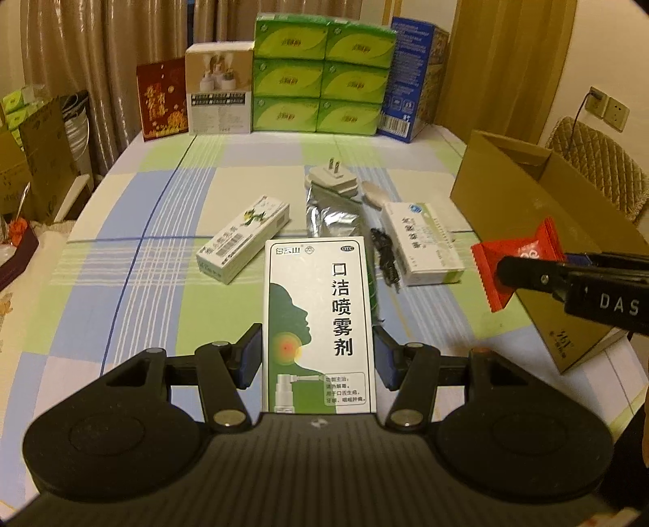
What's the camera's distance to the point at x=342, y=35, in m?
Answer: Around 0.450 metres
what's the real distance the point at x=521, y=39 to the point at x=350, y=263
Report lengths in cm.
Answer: Around 97.8 centimetres
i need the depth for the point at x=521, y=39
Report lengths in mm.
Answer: Around 570 millimetres
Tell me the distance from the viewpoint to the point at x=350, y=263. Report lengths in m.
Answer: Around 0.160 metres
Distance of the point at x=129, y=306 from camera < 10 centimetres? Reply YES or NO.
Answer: NO
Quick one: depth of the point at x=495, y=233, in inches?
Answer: Around 14.5 inches
